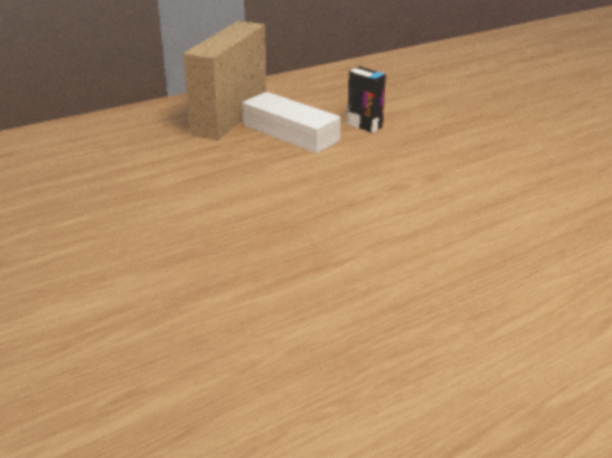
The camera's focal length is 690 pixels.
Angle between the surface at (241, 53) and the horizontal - 90 degrees
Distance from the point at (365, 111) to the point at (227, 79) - 138 millimeters
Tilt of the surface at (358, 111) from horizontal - 90 degrees
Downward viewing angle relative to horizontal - 33 degrees
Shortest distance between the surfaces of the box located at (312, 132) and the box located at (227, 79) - 7 millimeters
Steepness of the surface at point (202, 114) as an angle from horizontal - 90 degrees
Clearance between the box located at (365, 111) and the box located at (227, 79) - 103 millimeters
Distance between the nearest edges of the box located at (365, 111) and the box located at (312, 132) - 35 millimeters
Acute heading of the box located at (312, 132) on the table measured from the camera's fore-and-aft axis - 50 degrees
